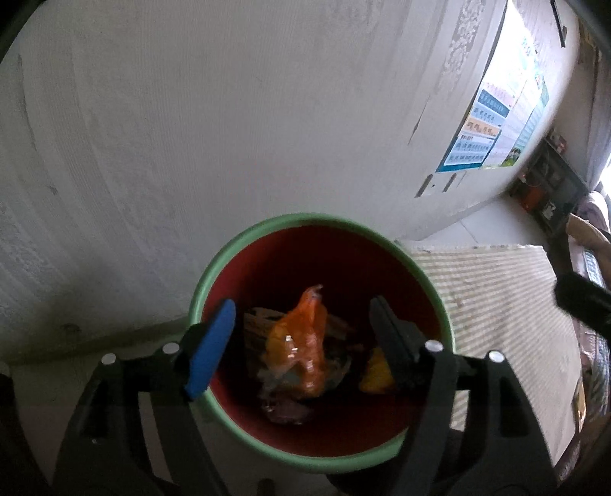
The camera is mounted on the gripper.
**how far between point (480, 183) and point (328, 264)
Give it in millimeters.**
1079

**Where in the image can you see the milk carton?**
not visible

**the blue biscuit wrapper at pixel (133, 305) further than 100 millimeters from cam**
not in frame

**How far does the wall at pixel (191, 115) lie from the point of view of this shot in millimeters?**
211

